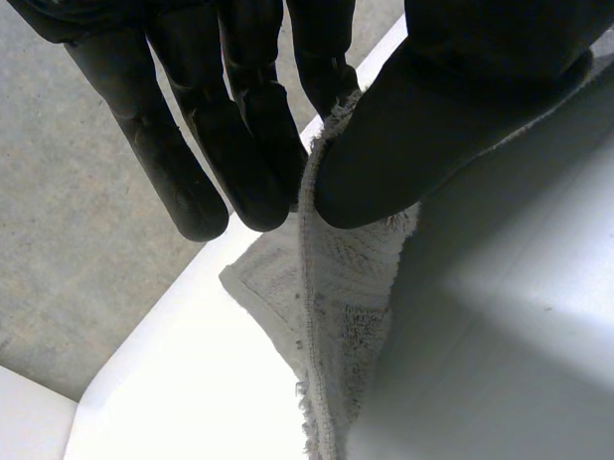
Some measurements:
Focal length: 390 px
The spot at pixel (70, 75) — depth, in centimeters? Around 55.7 cm.
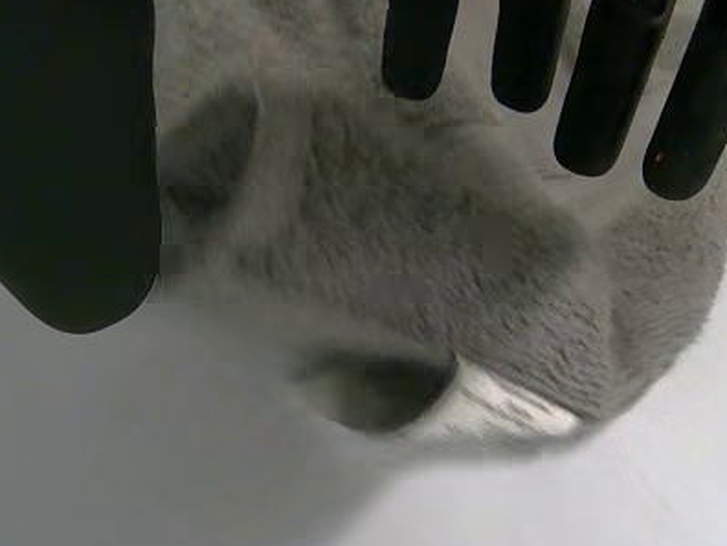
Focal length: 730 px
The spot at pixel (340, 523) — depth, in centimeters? Around 13.2 cm.
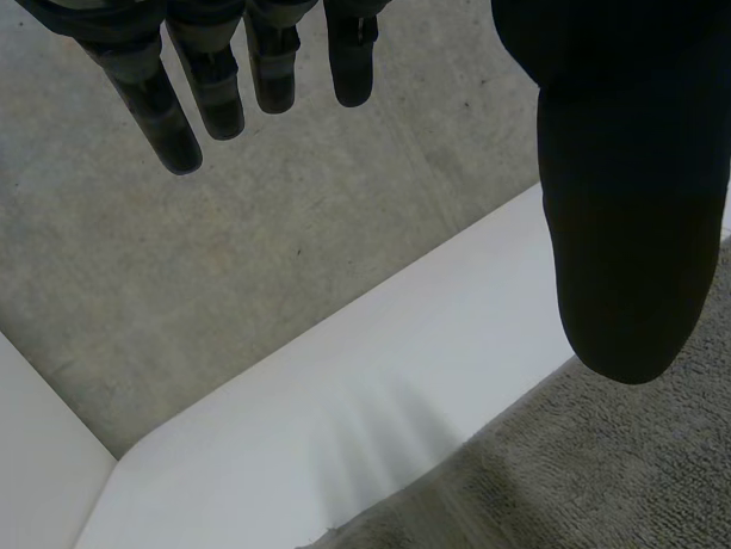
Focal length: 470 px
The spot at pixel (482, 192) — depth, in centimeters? Around 68.5 cm.
